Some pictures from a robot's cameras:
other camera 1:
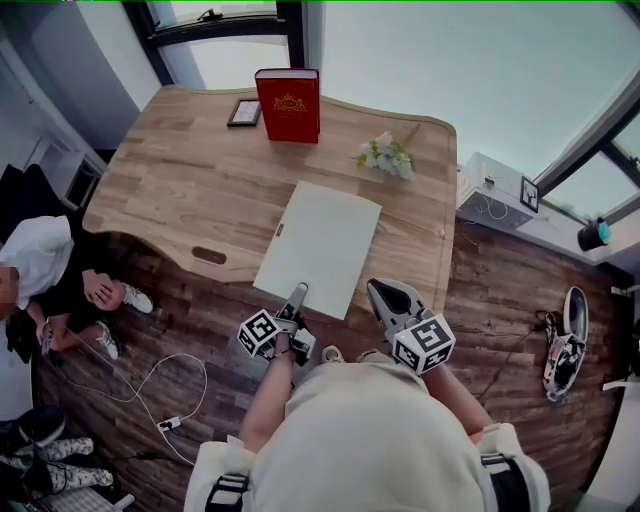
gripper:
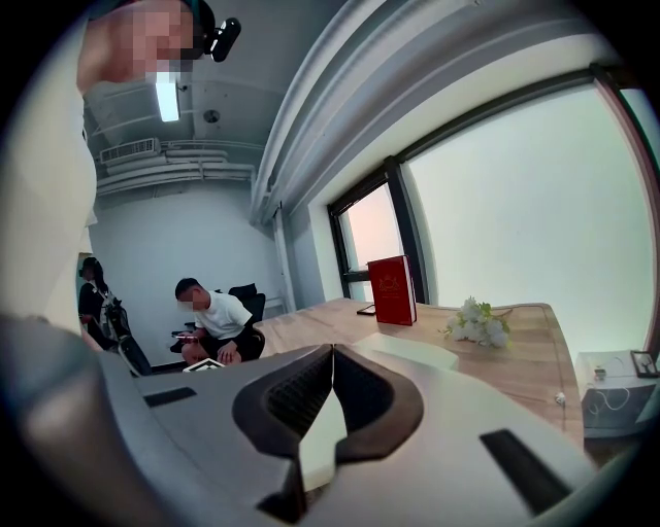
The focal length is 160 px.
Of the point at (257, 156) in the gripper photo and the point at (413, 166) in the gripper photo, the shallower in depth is the point at (413, 166) in the gripper photo.
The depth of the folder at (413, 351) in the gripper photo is 29 centimetres.
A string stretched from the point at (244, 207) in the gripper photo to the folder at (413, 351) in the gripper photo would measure 278 centimetres.
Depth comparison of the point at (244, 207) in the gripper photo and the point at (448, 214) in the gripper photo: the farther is the point at (244, 207) in the gripper photo.
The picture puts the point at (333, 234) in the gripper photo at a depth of 180 centimetres.
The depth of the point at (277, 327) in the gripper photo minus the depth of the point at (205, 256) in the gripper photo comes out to -105 centimetres.
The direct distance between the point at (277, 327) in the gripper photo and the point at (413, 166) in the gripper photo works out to 148 centimetres.
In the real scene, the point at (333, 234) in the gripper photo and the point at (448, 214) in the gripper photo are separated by 121 centimetres, point to point.
